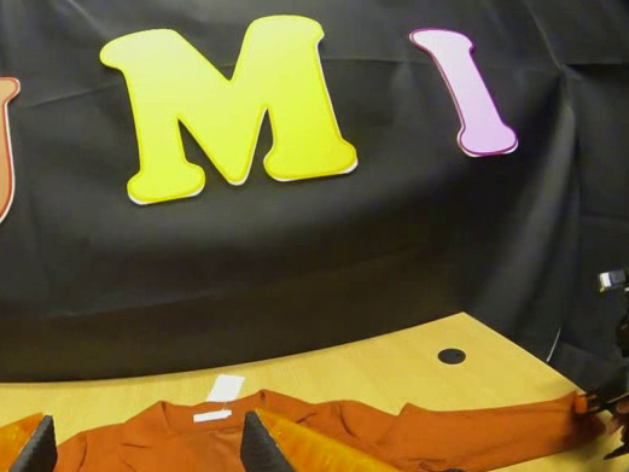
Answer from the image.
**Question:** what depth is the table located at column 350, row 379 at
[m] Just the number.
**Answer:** 0.607

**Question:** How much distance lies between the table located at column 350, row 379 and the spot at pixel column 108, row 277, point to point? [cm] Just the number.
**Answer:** 43.8

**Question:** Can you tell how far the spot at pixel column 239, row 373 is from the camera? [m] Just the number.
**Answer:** 0.628

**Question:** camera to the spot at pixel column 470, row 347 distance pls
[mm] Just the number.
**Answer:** 672

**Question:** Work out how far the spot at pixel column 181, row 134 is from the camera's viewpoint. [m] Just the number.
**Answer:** 0.519

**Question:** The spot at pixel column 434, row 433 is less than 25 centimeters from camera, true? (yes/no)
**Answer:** No

